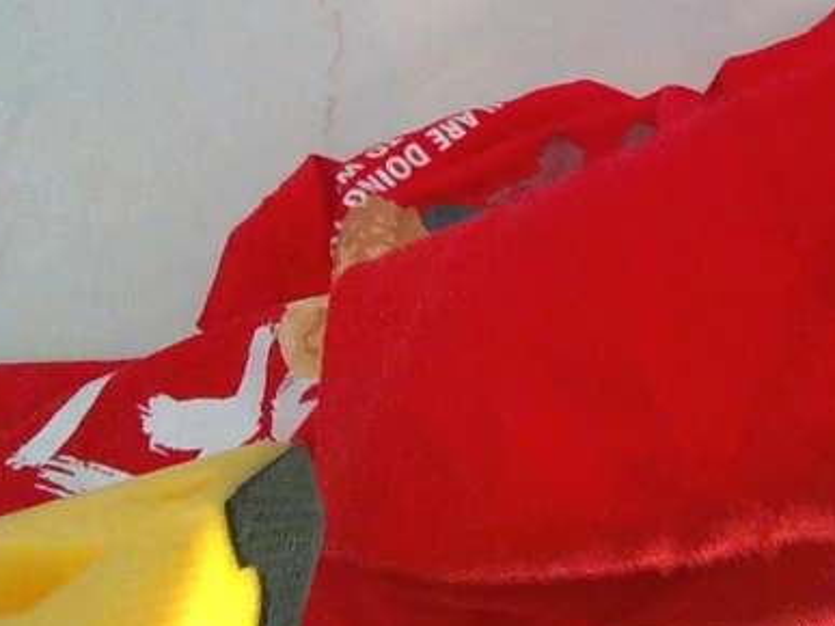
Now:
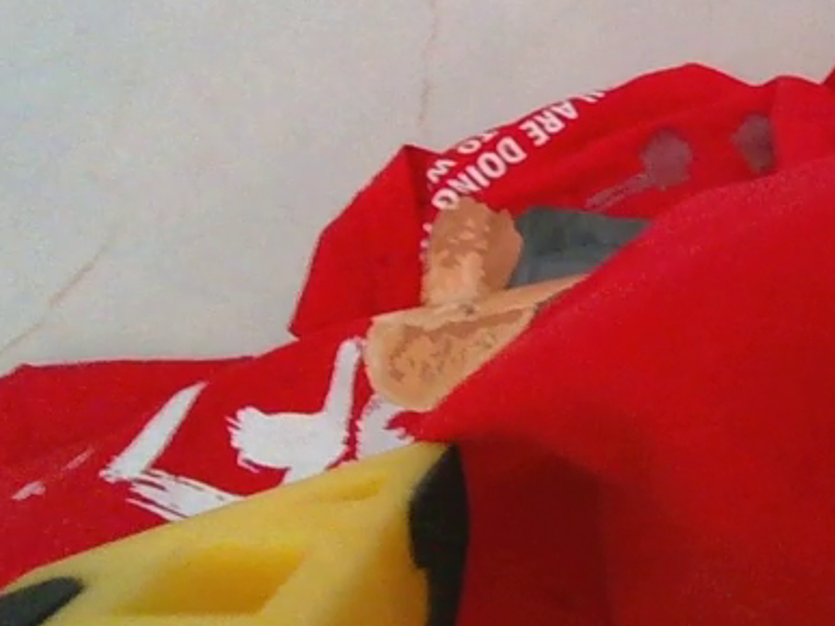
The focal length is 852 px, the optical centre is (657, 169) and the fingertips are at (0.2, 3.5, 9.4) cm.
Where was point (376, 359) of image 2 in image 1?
[290, 339]
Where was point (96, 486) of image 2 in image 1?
[2, 473]
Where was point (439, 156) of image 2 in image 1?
[346, 162]
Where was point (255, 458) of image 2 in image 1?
[165, 442]
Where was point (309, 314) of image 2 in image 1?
[218, 307]
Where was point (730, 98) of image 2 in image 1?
[617, 107]
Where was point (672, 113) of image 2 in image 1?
[564, 121]
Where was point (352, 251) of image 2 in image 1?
[261, 250]
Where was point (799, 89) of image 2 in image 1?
[681, 98]
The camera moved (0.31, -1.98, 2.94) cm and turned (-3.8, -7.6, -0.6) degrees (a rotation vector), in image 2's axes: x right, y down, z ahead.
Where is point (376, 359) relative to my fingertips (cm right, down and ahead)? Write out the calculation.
Same point in image 1: (290, 339)
Lens distortion: small
With the camera's turn undone = (290, 339) rotated by (3.8, 7.6, 0.6) degrees = (419, 271)
Parallax in y = 271 − 359 = -88 px
Pixels from centre = 271 − 169 = 102 px
Depth = (focal length × move down − pixels from centre × move ahead) / parallax = (852 × (-1.98) − 102 × 2.94) / (-88) = (-1686.96 − 299.88) / (-88) = -1986.84 / (-88) = 22.6 cm
Right of the camera = (x − centre x) × depth / focal length = (376 − 657) × 22.6 / 852 = -7.5 cm
Down from the camera = (y − centre y) × depth / focal length = (359 − 169) × 22.6 / 852 = 5.0 cm
Offset = (right, down, depth) − fingertips = (-7.5, 5.0, 22.6) − (0.2, 3.5, 9.4) = (-7.7, 1.5, 13.2) cm
Between the fingers? no
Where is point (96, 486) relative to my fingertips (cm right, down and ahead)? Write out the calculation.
Same point in image 1: (2, 473)
Lens distortion: small
With the camera's turn undone = (2, 473) rotated by (3.8, 7.6, 0.6) degrees = (174, 383)
Parallax in y = 383 − 486 = -103 px
Pixels from centre = 383 − 169 = 214 px
Depth = (focal length × move down − pixels from centre × move ahead) / parallax = (852 × (-1.98) − 214 × 2.94) / (-103) = (-1686.96 − 629.16) / (-103) = -2316.12 / (-103) = 22.5 cm
Right of the camera ≈ -15.0 cm
Down from the camera ≈ 8.5 cm
Offset = (right, down, depth) − fingertips = (-15.0, 8.5, 22.5) − (0.2, 3.5, 9.4) = (-15.2, 5.0, 13.1) cm
Between the fingers? no
